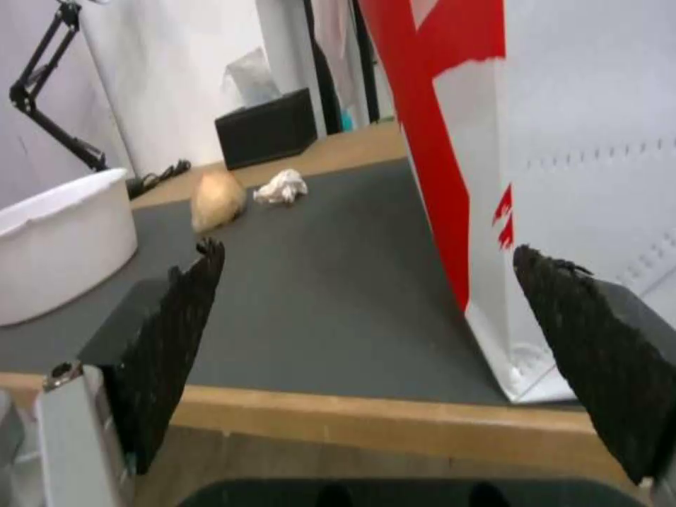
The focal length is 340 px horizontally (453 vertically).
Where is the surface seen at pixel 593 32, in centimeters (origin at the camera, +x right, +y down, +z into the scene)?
(9.9, -6.4, 13.2)

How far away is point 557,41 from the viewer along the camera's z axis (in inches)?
5.37

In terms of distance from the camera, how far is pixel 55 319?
42.8 centimetres

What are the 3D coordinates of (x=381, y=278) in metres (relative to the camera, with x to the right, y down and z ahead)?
(0.040, 0.017, 0.320)

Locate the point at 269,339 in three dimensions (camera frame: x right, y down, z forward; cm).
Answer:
(-5.8, 5.5, 29.5)

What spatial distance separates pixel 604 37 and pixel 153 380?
17.6cm

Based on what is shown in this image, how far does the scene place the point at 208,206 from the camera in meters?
0.508

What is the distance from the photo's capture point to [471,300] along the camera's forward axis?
201mm

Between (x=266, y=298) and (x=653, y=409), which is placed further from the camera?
(x=266, y=298)

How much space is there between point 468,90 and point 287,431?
0.191 meters

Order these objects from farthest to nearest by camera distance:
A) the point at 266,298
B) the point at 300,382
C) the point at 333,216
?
1. the point at 333,216
2. the point at 266,298
3. the point at 300,382

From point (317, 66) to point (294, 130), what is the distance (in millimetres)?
271

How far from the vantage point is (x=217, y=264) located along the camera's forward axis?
119 mm

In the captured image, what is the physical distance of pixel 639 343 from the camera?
74mm

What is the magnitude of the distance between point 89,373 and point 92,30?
119.6 cm

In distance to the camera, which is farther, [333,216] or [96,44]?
[96,44]

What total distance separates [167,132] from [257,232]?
2.291 ft

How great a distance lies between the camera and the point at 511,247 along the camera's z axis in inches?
6.40

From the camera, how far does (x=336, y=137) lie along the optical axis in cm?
81.1

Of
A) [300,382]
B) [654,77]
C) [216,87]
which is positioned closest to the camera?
[654,77]

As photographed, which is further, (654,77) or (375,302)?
(375,302)

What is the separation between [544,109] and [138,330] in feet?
0.521

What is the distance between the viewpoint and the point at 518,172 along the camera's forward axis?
0.153m
